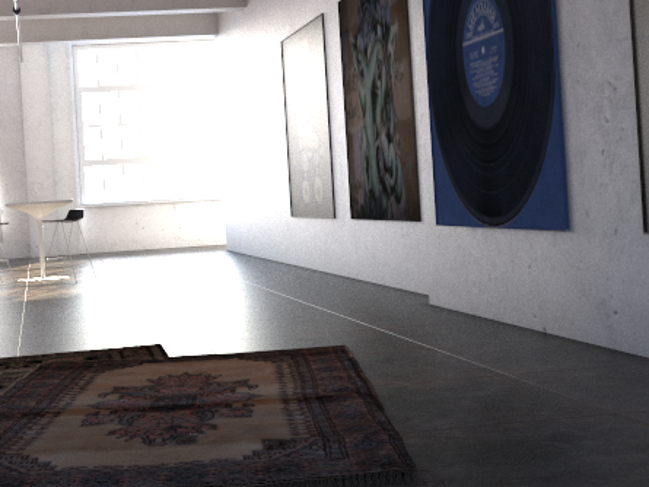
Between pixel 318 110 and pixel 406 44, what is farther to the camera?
pixel 318 110

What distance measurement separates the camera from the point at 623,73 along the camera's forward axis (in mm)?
6243

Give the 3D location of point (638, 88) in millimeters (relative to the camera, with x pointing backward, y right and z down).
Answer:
(-6082, 1446, -723)

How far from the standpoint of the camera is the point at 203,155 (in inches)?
924

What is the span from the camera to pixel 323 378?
5.88 metres

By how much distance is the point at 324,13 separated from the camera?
1315 centimetres

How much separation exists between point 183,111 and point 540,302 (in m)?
16.6

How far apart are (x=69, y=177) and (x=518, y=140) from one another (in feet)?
53.0

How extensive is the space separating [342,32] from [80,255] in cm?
1072

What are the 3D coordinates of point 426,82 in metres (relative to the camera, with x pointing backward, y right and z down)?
(-9.24, 0.72, -1.15)

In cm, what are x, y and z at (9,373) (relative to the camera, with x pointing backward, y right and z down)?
(-667, -164, 68)

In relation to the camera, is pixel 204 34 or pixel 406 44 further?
pixel 204 34

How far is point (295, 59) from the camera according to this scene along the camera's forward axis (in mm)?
14682

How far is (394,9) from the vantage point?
10669 mm

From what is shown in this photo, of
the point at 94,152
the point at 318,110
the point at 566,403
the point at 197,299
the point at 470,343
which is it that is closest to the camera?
the point at 566,403

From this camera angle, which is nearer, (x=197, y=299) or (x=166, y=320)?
(x=166, y=320)

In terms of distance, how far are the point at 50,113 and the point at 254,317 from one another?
46.6ft

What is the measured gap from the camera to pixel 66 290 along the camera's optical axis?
13171 millimetres

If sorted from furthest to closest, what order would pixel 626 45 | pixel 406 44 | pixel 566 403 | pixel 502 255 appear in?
pixel 406 44 > pixel 502 255 > pixel 626 45 > pixel 566 403

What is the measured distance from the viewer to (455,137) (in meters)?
8.68

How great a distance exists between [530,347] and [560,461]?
2.76 m

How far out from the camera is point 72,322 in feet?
31.3

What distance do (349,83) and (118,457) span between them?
8.39 meters
